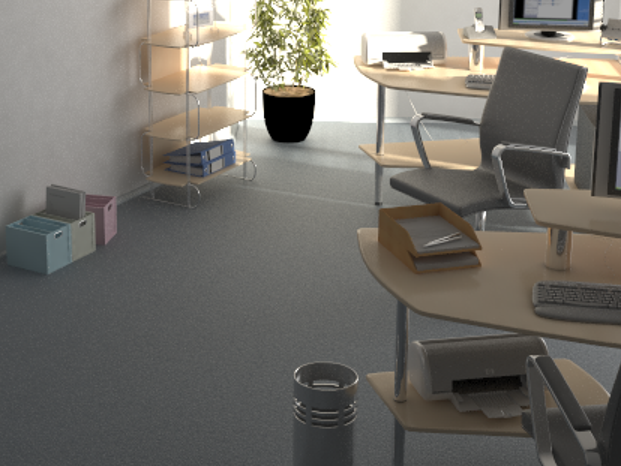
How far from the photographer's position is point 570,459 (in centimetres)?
362

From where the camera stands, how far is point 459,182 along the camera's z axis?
5.79 m

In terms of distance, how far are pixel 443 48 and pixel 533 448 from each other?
284cm

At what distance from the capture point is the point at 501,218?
7.02 m

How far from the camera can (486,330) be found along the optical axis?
18.6 ft

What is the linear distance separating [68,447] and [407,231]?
141 cm

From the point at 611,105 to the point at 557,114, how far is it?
4.68 ft

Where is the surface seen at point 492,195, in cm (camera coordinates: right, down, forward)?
(75, -16, 562)

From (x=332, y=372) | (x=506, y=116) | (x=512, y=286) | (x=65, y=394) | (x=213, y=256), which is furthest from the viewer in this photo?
(x=213, y=256)

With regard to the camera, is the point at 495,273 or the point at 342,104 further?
the point at 342,104

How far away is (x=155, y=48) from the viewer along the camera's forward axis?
706 cm

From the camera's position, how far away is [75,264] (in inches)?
247

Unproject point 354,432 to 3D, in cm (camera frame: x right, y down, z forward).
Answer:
(14, 64, 442)

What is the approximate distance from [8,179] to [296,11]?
2445 millimetres

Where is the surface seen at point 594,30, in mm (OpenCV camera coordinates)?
(1450, -1041, 6910)

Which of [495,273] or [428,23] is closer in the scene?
[495,273]

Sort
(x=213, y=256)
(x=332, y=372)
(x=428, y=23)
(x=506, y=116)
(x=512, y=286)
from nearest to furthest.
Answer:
(x=512, y=286), (x=332, y=372), (x=506, y=116), (x=213, y=256), (x=428, y=23)

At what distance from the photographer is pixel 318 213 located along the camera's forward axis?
23.0 feet

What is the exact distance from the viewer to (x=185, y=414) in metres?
4.91

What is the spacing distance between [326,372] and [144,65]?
10.1 feet

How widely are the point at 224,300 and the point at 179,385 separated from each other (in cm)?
85

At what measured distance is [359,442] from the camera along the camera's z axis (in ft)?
15.6

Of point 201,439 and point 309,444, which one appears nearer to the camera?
point 309,444
